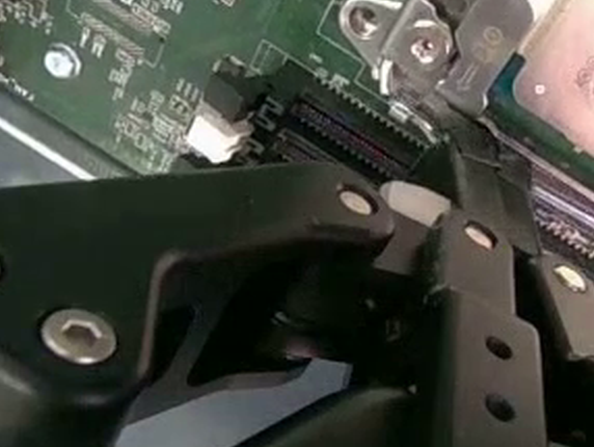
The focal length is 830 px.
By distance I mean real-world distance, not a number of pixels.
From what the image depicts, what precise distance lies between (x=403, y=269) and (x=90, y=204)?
43 mm

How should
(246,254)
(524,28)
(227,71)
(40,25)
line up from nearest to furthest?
(246,254)
(524,28)
(227,71)
(40,25)

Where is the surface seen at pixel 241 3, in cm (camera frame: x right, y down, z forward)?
(-1.0, -4.2, 15.9)

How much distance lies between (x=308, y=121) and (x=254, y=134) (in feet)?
0.035

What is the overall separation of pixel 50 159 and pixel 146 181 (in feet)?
0.329

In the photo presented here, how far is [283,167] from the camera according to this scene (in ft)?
0.365

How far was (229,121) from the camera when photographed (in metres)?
0.152

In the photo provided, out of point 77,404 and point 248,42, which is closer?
point 77,404

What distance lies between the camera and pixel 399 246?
117 millimetres

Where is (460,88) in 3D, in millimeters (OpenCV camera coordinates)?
(29, -24, 143)

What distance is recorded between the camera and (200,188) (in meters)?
0.099

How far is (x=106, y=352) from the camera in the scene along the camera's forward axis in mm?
73

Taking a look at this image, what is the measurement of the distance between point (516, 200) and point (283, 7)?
0.185 feet

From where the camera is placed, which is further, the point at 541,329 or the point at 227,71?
the point at 227,71

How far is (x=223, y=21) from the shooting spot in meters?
0.163

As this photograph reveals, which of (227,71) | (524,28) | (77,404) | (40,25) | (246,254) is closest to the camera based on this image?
(77,404)

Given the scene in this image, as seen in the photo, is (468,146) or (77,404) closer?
(77,404)

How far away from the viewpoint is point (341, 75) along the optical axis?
0.522ft

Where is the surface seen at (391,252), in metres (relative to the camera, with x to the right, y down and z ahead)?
(0.013, 0.004, 0.114)

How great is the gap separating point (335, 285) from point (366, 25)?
64 mm

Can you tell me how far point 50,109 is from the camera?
0.192 meters

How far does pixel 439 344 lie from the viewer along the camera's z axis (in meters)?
0.088
